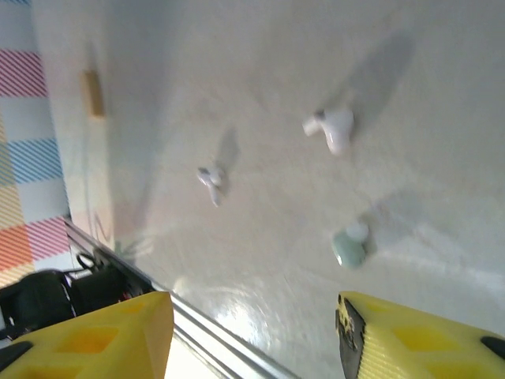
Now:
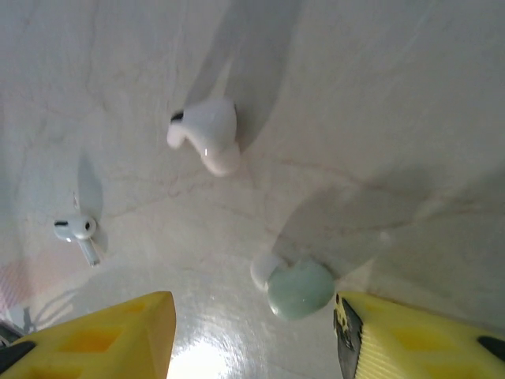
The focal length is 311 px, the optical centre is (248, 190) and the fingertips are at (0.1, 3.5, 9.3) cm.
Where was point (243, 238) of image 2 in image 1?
[337, 196]
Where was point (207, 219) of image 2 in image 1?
[315, 181]
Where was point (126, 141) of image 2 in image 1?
[269, 124]
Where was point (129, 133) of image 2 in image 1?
[273, 119]
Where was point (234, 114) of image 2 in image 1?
[353, 120]
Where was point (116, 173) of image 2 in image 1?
[254, 143]
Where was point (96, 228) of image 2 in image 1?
[225, 178]
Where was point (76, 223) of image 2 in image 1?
[214, 173]
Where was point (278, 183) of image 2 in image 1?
[368, 165]
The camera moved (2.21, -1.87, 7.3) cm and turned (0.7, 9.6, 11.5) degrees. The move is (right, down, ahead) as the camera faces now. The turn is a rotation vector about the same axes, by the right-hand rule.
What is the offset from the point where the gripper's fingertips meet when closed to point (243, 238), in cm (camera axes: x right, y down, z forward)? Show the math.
In image 1: (337, 196)
Lens distortion: small
Without the rotation = (337, 196) rotated by (-0.7, -9.6, -11.5) degrees = (283, 187)
Parallax in y = 187 - 238 = -51 px
Pixels from centre = 187 - 190 = -3 px
Depth = (focal length * move down - pixels from centre * move ahead) / parallax = (311 * (-1.87) - (-3) * 7.3) / (-51) = (-581.57 - (-21.9)) / (-51) = -559.67 / (-51) = 11.0 cm
Right of the camera = (x - centre x) * depth / focal length = (243 - 248) * 11.0 / 311 = -0.2 cm
Down from the camera = (y - centre y) * depth / focal length = (238 - 190) * 11.0 / 311 = 1.7 cm
Offset = (right, down, depth) - fingertips = (-0.2, 1.7, 11.0) - (0.1, 3.5, 9.3) = (-0.3, -1.8, 1.7) cm
Between the fingers? no
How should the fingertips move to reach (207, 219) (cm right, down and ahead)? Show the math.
In image 1: (315, 181)
Lens distortion: small
Without the rotation = (315, 181) rotated by (-0.7, -9.6, -11.5) degrees = (260, 177)
Parallax in x = 260 - 207 = 53 px
Pixels from centre = 260 - 248 = 12 px
Depth = (focal length * move right - pixels from centre * move ahead) / parallax = (311 * 2.21 - 12 * 7.3) / 53 = (687.31 - 87.6) / 53 = 599.71 / 53 = 11.3 cm
Right of the camera = (x - centre x) * depth / focal length = (207 - 248) * 11.3 / 311 = -1.5 cm
Down from the camera = (y - centre y) * depth / focal length = (219 - 190) * 11.3 / 311 = 1.1 cm
Offset = (right, down, depth) - fingertips = (-1.5, 1.1, 11.3) - (0.1, 3.5, 9.3) = (-1.6, -2.4, 2.0) cm
Between the fingers? no
